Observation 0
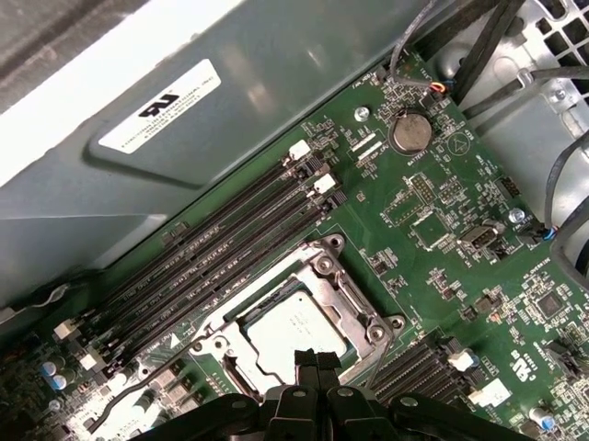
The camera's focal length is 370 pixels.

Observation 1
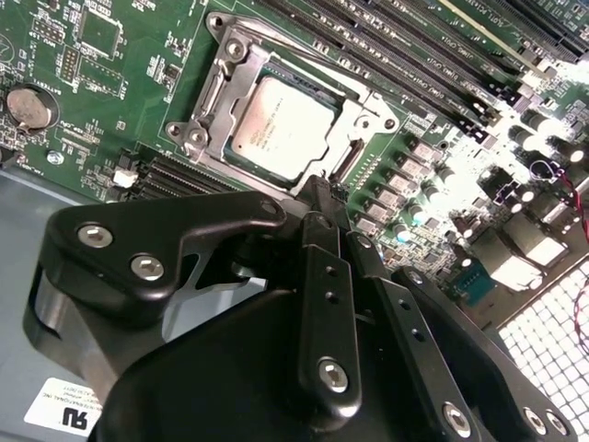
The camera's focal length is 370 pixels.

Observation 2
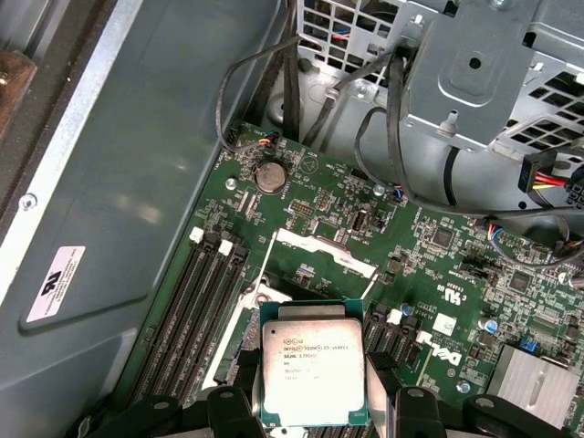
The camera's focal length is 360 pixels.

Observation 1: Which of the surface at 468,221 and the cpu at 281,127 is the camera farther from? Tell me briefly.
The surface at 468,221.
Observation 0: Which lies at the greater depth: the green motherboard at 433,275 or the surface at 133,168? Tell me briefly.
The green motherboard at 433,275, by depth.
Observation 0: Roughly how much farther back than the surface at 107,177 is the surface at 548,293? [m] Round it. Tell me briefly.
by 0.10 m
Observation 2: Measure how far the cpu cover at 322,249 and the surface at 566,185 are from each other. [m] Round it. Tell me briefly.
It comes to 0.14 m.
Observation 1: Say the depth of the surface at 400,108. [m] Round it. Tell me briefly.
That's 0.18 m.
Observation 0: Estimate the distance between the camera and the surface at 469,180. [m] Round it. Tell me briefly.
Roughly 0.20 m from the viewpoint.
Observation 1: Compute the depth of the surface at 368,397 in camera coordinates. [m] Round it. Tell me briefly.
Close to 0.07 m.
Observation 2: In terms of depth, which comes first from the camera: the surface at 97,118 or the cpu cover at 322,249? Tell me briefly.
The surface at 97,118.
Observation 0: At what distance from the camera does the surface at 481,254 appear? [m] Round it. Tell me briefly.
About 0.20 m from the camera.
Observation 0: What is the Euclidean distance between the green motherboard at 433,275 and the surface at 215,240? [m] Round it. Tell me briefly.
roughly 0.12 m
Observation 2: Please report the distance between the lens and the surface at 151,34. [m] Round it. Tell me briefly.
Approximately 0.13 m.
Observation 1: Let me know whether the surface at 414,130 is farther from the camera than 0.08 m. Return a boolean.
true
